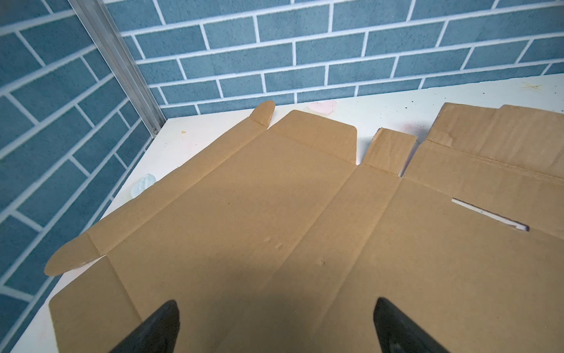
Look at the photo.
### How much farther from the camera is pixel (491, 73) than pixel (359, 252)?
19.5 cm.

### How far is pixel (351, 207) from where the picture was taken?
21.7 cm.

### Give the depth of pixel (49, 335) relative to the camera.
17.3 cm.

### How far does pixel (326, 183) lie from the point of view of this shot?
24.3 cm.

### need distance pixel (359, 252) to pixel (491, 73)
47.0 cm.

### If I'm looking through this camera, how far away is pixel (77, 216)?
29.0 cm.

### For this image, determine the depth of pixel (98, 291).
19.1 cm.

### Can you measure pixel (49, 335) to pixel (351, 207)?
30.5 cm.

